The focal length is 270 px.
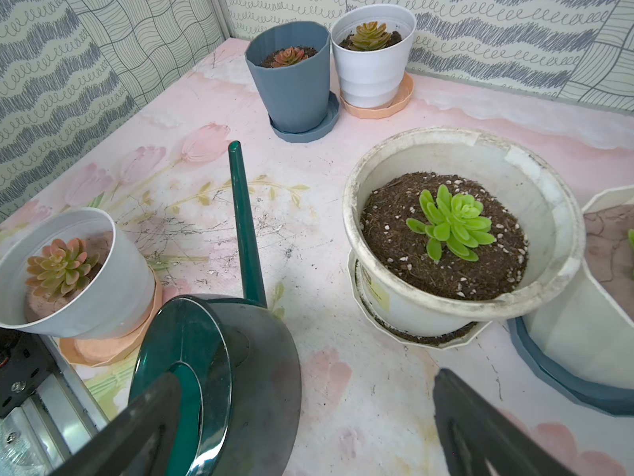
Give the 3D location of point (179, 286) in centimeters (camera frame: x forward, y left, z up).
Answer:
(36.7, 19.5, -6.4)

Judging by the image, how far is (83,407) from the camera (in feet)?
0.999

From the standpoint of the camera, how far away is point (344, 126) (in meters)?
0.493

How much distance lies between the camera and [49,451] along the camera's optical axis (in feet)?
0.929

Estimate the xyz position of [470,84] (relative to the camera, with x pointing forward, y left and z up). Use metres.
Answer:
(0.526, -0.297, 0.277)

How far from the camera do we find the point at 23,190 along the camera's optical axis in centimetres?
52.4

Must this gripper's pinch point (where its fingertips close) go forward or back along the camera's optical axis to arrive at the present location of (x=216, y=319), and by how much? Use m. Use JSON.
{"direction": "forward", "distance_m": 0.078}

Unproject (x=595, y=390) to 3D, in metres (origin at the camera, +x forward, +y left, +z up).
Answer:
(0.249, -0.243, -0.125)

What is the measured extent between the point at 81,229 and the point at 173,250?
0.375 ft

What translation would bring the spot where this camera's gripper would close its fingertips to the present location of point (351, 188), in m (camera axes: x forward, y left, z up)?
(0.135, -0.034, 0.089)

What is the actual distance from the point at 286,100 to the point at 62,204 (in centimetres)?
46.8

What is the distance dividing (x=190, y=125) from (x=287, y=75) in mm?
282

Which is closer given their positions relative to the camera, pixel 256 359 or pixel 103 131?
pixel 256 359

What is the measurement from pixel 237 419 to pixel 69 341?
32.1 cm

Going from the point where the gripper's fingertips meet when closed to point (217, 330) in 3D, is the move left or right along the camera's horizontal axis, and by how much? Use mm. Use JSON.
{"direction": "left", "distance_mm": 61}

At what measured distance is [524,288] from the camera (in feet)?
0.576

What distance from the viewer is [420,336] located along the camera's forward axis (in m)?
0.299

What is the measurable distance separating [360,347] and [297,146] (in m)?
0.334

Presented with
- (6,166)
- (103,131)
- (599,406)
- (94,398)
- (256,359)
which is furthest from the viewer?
(103,131)

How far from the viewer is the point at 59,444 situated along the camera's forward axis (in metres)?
0.287

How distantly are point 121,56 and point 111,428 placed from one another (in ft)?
2.548

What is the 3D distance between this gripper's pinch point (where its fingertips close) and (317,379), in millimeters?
219

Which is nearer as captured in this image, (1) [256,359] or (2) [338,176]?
(1) [256,359]

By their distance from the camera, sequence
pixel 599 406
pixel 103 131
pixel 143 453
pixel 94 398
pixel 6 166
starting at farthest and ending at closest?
pixel 103 131 → pixel 6 166 → pixel 94 398 → pixel 599 406 → pixel 143 453

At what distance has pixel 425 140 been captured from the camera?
0.259 m

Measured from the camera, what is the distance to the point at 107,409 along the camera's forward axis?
0.984 ft

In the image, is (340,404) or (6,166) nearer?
(340,404)
